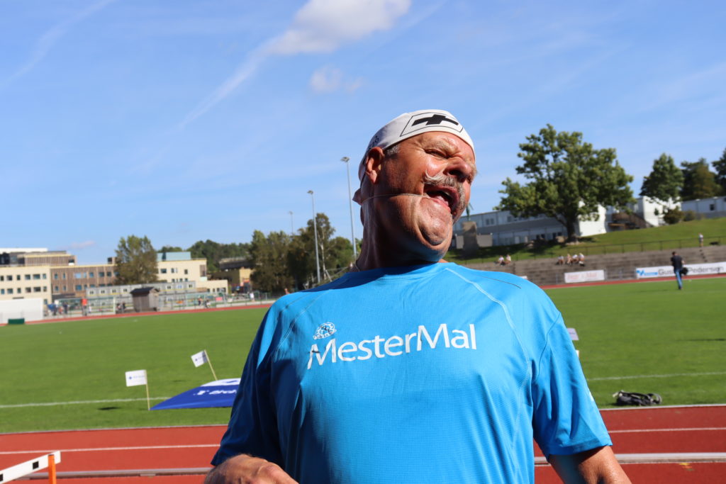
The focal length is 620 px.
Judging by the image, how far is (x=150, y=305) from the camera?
62.6 metres

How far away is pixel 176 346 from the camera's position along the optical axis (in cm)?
2314

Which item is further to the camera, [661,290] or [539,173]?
[539,173]

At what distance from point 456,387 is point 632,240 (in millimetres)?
75414

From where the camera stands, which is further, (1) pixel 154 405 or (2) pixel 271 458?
(1) pixel 154 405

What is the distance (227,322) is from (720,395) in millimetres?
28258

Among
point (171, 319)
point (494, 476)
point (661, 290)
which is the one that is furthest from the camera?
point (171, 319)

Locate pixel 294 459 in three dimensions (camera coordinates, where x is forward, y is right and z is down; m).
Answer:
(1.56, -0.17, 0.55)

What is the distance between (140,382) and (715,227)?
7502 centimetres

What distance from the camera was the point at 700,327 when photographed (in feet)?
55.9

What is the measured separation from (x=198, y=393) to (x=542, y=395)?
11.7 meters

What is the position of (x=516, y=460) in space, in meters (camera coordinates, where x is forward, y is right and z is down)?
(1.50, 0.37, 0.53)

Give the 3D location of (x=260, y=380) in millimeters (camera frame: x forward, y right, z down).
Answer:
(1712, -284, 383)

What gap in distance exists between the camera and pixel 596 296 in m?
32.5

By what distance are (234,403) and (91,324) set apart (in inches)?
1787

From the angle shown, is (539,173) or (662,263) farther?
(539,173)

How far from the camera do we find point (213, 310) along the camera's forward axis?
175ft

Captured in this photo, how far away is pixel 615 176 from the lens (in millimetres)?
69062

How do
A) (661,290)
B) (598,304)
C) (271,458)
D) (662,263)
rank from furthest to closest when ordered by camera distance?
(662,263) > (661,290) > (598,304) > (271,458)

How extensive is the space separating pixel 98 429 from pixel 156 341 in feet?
53.4

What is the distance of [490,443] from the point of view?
1.46 metres

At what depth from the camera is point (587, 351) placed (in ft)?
47.6

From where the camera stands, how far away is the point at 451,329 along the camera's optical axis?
5.13ft
